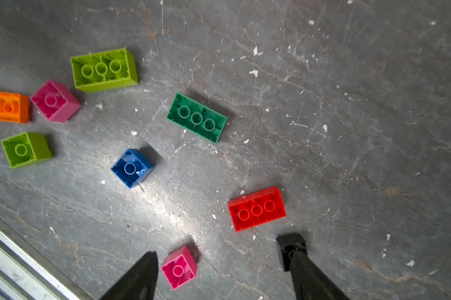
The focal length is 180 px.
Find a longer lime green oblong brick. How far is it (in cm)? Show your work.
Pixel: (103, 70)
Endpoints: (73, 75), (135, 65)
Size in pixels = sqrt((135 - 73)**2 + (75 - 65)**2) = 63 px
True size ~ 6.8 cm
Distance = focal length * true size / size in pixels = 180 * 6.8 / 63 = 19.4 cm
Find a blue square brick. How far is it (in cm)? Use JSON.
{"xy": [131, 168], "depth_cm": 21.5}
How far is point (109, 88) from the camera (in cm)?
21.8
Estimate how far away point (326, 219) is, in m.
0.24
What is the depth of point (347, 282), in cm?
24.3
